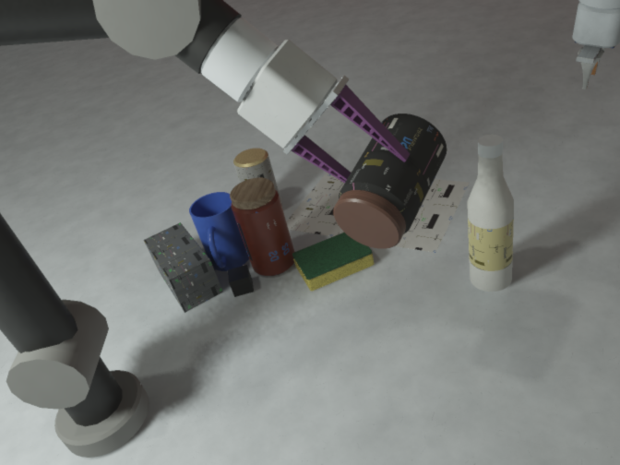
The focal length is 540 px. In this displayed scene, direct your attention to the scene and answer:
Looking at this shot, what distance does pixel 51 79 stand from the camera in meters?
2.108

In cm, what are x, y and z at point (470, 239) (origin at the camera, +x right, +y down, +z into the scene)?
(22.4, 1.0, 74.9)

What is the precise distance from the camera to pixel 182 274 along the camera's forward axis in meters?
0.843

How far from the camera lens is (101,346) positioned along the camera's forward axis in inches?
26.48

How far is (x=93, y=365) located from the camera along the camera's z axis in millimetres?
645

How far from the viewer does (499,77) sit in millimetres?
1340

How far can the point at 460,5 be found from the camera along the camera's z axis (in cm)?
186.2

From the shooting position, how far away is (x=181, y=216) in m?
1.118

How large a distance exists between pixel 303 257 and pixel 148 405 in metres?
0.316

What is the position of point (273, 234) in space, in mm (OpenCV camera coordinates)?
(-57, 4, 856)

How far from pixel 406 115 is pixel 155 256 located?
0.520 meters

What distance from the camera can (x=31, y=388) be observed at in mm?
622

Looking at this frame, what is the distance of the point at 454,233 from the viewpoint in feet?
2.948

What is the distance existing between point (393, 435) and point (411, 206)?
0.963 ft

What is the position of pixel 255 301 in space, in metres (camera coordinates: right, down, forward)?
(-0.087, 0.110, 0.866)
